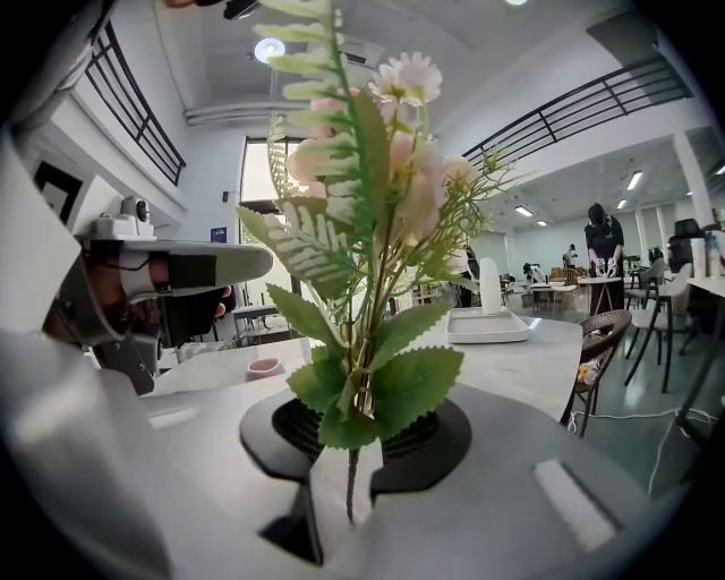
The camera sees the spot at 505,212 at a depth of 345 cm.
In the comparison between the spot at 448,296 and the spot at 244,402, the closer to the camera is the spot at 244,402.
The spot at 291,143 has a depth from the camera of 305 cm.
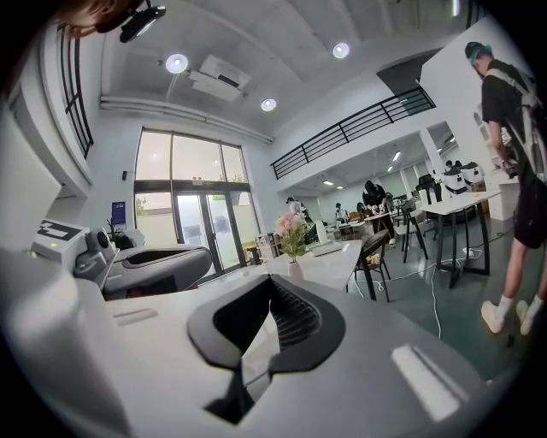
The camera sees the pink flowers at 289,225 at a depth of 45 cm.
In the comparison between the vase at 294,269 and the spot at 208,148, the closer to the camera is the vase at 294,269.
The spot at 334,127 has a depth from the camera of 344 cm.
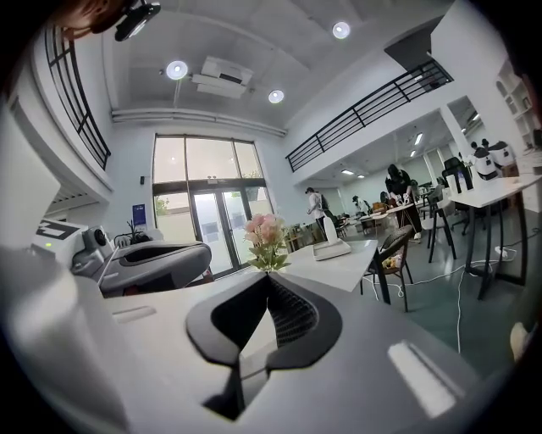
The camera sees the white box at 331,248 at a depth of 78 cm.
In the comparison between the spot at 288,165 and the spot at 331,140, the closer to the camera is the spot at 331,140.
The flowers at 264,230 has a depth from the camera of 34 cm.
